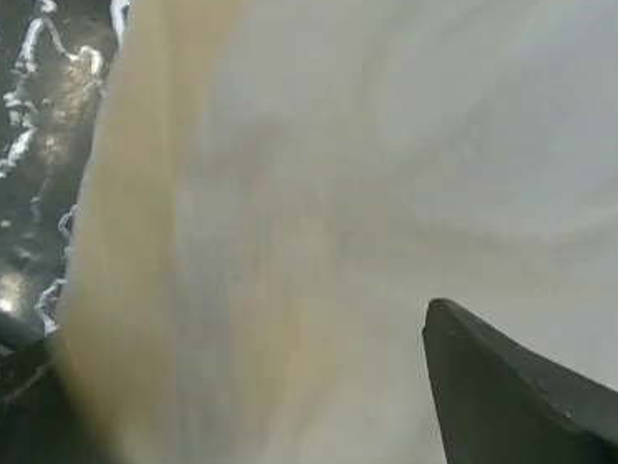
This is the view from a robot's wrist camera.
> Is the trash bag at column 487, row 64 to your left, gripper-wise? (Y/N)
N.
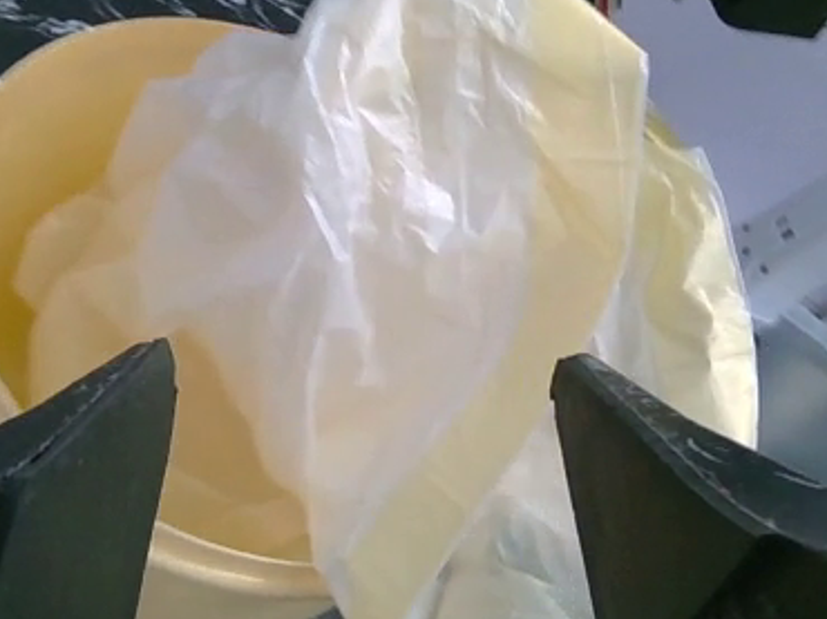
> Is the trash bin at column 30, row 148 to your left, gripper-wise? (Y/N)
Y.
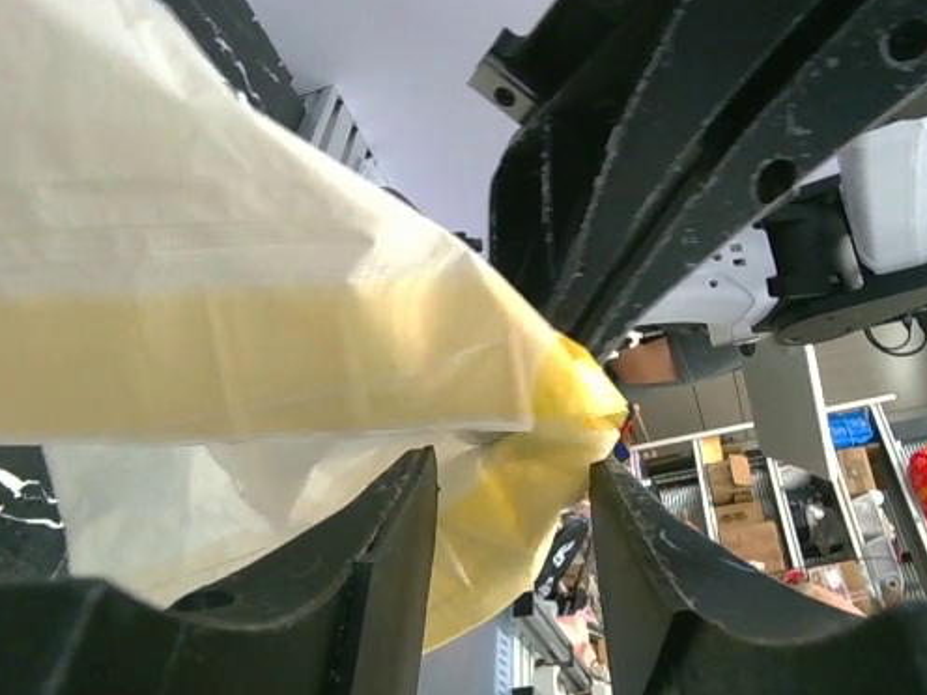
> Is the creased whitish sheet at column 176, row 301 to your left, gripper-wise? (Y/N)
Y.
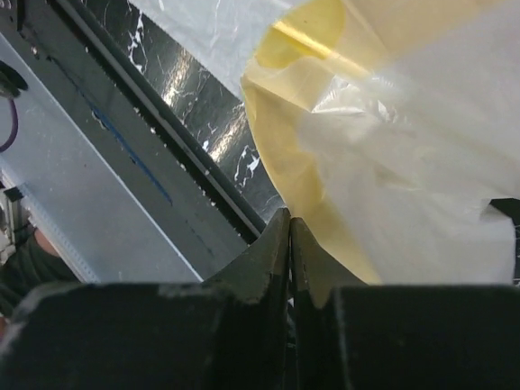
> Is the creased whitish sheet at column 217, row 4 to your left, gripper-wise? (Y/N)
Y.
